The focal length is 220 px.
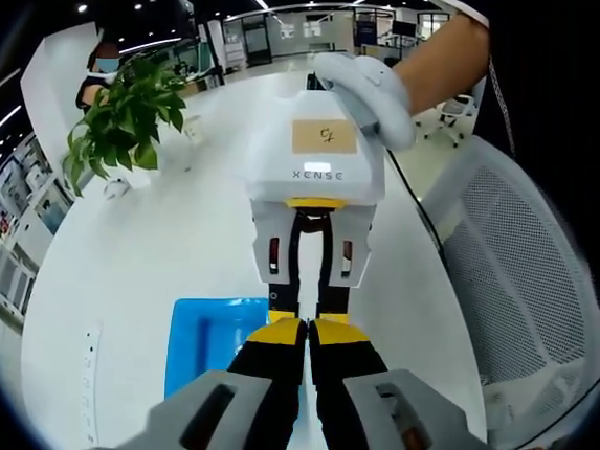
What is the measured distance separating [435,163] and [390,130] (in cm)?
191.2

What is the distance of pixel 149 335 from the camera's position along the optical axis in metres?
0.240

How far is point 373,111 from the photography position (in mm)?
83

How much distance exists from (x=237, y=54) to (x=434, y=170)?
5518 mm

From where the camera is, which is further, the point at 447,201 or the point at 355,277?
the point at 447,201

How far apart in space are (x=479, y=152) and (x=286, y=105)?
29.3 cm

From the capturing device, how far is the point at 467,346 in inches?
7.16

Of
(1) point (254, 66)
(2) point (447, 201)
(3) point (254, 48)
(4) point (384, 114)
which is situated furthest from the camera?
(1) point (254, 66)

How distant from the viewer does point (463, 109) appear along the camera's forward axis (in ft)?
4.888

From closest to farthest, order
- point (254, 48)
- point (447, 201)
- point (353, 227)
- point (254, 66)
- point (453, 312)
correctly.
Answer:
point (353, 227) < point (453, 312) < point (447, 201) < point (254, 48) < point (254, 66)

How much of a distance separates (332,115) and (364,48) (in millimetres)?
5707

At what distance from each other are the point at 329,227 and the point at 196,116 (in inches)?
25.65

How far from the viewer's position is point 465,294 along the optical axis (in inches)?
10.23

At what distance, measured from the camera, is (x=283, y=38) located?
13.402 feet

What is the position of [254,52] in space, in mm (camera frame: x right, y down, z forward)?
(-1194, -4399, 4325)

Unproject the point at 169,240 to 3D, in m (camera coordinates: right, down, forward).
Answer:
(-0.244, 0.029, 0.360)

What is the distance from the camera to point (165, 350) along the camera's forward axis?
22.7 centimetres

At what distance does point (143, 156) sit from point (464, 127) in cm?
306.2

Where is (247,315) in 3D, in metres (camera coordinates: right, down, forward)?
(-0.061, 0.105, 0.236)

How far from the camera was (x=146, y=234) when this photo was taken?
14.87 inches

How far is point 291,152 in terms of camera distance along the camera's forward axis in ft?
0.270

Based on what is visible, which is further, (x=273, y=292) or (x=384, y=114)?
(x=273, y=292)
